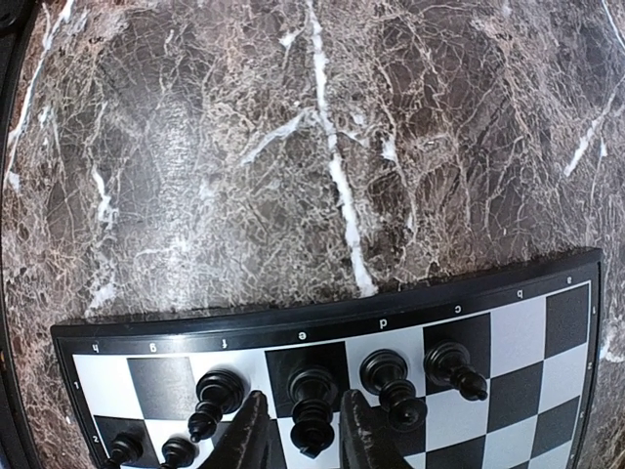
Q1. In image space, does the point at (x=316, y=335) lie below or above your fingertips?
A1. Above.

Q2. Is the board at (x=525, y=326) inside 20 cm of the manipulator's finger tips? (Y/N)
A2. Y.

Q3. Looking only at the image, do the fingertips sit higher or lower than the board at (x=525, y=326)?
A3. Lower.

